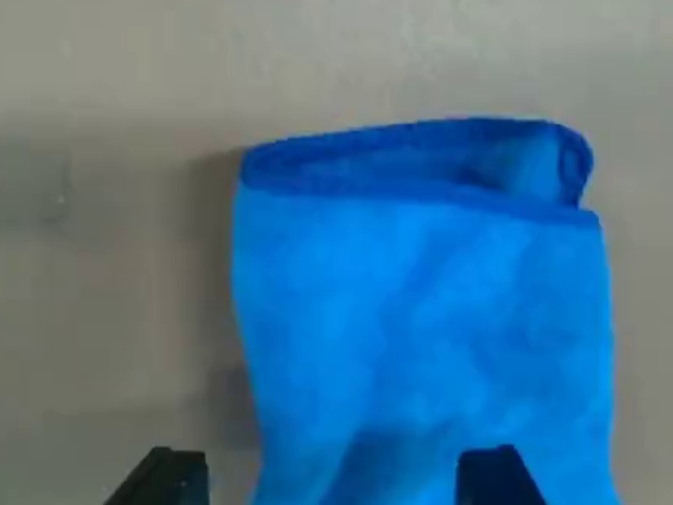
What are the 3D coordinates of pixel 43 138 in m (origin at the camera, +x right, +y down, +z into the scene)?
(-0.076, -0.030, 0.158)

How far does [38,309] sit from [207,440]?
2.52 inches

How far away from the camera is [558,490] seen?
17.3 centimetres

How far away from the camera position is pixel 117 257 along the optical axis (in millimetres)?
169

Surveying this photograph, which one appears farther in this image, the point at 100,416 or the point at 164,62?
the point at 100,416

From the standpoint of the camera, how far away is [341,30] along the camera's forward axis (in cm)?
16.2

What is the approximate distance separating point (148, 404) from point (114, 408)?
0.010 m

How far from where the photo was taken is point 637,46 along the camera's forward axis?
175mm

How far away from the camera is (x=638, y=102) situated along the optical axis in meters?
0.179

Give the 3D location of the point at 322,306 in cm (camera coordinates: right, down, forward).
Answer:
(-0.3, 1.3, 14.4)

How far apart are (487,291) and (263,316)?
0.057 m

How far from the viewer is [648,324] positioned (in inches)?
7.87

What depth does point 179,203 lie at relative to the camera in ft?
0.549

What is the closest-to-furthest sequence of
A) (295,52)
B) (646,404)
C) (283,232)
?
1. (283,232)
2. (295,52)
3. (646,404)

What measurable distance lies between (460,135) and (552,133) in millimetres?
24

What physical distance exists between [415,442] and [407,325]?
35 millimetres

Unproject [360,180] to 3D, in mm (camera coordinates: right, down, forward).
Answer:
(6, -17, 142)

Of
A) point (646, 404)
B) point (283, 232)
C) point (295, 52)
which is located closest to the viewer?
point (283, 232)

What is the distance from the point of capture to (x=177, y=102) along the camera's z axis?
0.527 feet

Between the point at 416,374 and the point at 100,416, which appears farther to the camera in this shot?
the point at 100,416

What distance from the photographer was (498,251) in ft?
0.480

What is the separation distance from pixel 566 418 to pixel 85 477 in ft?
0.486

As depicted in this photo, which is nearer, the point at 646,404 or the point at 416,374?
the point at 416,374
